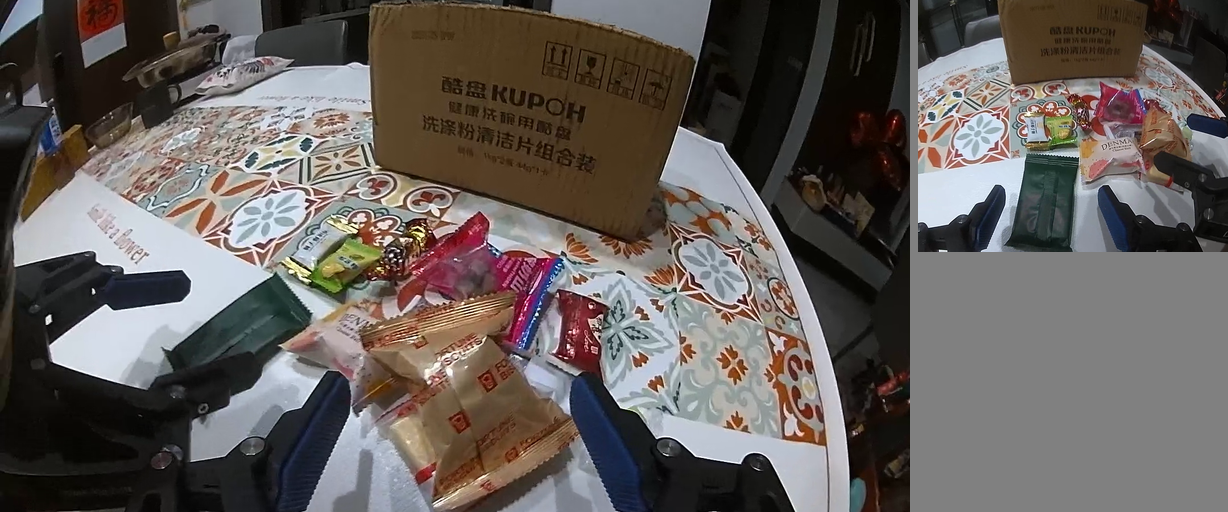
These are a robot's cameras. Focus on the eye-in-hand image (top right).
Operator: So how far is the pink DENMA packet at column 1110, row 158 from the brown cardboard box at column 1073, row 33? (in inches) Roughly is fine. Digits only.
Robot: 7
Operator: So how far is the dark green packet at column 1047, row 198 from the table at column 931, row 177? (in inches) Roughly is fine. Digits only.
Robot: 6
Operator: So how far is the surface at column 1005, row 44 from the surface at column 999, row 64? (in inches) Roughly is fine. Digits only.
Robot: 6
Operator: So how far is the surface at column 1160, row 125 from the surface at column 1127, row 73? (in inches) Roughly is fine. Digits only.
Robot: 7
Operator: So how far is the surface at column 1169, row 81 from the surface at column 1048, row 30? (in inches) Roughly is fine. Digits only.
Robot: 11
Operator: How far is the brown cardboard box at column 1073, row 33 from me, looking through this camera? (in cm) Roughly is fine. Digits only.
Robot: 21
